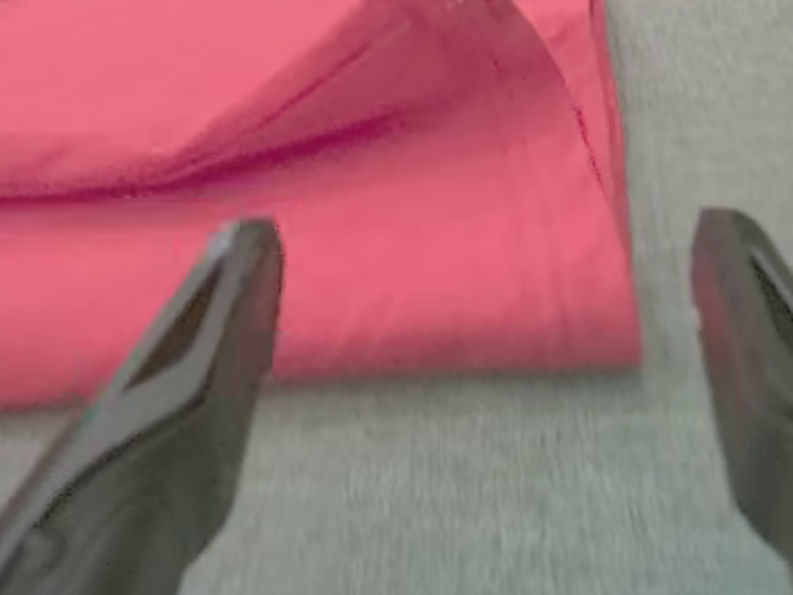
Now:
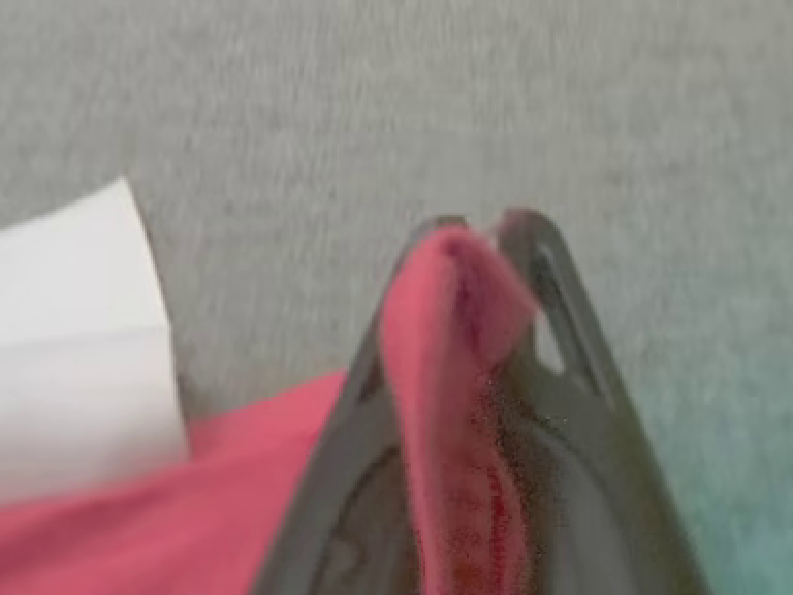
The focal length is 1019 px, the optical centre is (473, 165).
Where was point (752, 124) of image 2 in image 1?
out of view
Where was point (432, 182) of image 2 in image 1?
out of view
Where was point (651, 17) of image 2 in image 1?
out of view
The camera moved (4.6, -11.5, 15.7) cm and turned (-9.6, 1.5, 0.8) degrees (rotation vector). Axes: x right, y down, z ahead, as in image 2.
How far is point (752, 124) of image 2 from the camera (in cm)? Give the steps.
Match in image 1: out of view, so can't triangulate
Depth by eye ≈ 13.8 cm
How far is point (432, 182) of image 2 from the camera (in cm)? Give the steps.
Match in image 1: out of view, so can't triangulate
Depth by eye ≈ 13.4 cm
